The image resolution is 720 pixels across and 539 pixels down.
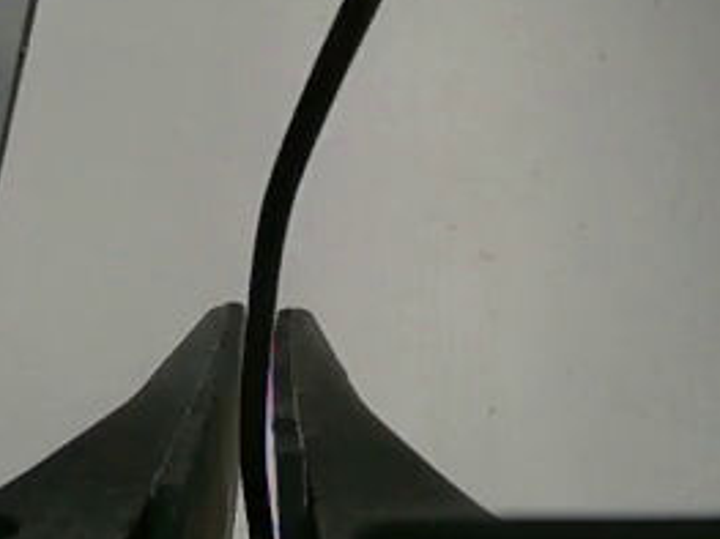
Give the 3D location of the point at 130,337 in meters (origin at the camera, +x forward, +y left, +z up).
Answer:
(0.411, 0.089, -0.026)

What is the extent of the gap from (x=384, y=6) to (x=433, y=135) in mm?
78

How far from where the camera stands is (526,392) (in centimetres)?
41.4

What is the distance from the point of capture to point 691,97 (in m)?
0.492

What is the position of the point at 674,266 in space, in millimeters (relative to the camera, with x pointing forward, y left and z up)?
(446, -128, 2)

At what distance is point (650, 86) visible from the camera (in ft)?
1.621

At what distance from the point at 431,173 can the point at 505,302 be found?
6.7 centimetres

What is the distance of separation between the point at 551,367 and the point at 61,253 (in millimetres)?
199

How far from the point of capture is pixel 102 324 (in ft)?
1.356

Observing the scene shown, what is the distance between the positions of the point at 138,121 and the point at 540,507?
9.11 inches

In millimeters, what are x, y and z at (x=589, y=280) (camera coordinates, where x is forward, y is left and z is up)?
(440, -92, -4)

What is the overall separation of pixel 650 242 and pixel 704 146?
0.060m

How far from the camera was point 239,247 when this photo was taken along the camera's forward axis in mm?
436

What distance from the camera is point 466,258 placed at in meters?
0.441

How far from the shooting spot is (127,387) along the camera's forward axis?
0.402 meters

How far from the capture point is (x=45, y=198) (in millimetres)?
440

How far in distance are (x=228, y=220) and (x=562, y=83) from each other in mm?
167

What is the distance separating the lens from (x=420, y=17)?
1.656 ft
